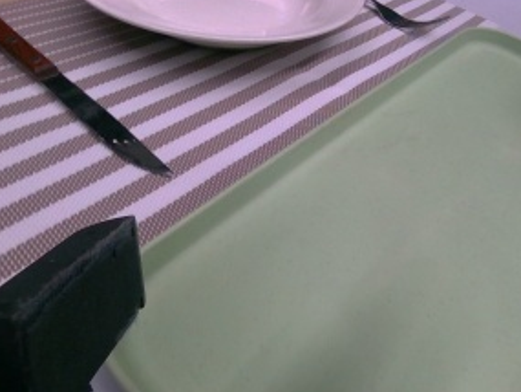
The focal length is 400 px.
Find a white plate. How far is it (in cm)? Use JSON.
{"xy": [212, 15], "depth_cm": 29.8}
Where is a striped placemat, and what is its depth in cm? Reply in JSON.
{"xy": [19, 178], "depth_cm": 18.5}
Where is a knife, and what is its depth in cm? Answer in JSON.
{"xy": [116, 134], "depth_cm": 21.0}
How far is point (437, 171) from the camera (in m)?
0.23
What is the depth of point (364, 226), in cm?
19.3
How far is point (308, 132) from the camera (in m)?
0.22
